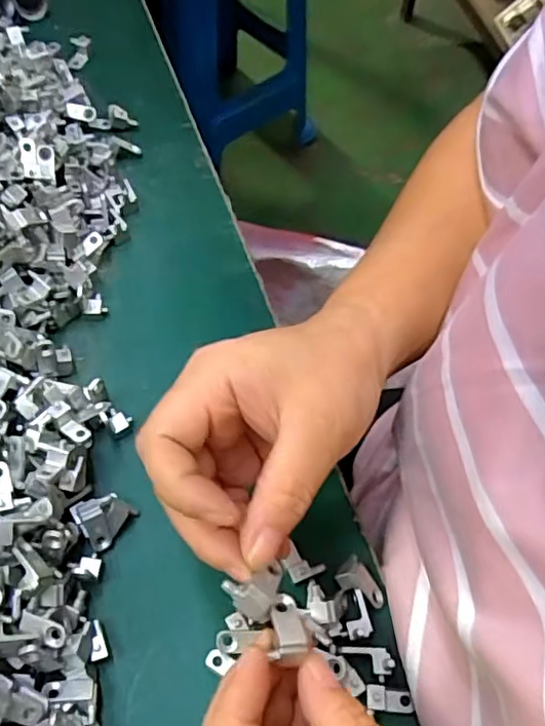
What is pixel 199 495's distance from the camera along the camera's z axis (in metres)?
0.21

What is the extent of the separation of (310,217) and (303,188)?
70mm

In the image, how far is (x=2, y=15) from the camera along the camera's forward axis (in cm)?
48.9

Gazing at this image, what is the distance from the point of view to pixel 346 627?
269 mm

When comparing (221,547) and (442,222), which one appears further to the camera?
(442,222)

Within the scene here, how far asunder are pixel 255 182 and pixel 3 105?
3.474 ft

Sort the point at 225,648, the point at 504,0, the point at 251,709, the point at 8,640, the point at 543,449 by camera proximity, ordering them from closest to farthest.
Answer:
the point at 251,709 → the point at 543,449 → the point at 8,640 → the point at 225,648 → the point at 504,0

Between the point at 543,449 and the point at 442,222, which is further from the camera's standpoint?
the point at 442,222

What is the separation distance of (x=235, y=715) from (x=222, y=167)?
129.2cm

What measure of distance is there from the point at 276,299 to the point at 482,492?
47.8cm

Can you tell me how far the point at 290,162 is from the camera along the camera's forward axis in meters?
1.43

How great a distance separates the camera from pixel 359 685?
0.834ft

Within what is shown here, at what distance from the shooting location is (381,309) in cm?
26.6

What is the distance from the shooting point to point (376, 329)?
25.9 cm

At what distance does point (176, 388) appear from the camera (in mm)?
222

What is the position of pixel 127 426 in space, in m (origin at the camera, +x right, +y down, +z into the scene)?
(-0.077, 0.035, 0.318)

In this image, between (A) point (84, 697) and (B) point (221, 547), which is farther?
(A) point (84, 697)

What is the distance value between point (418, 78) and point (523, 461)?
1.53 meters

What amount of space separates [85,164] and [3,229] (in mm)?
102

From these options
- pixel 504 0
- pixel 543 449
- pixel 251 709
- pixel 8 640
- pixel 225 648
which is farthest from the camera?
pixel 504 0

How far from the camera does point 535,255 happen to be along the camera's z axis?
20.9 centimetres

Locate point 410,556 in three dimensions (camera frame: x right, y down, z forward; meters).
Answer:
(0.063, 0.091, 0.284)

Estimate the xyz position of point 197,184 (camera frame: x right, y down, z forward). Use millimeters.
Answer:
(-52, -117, 422)
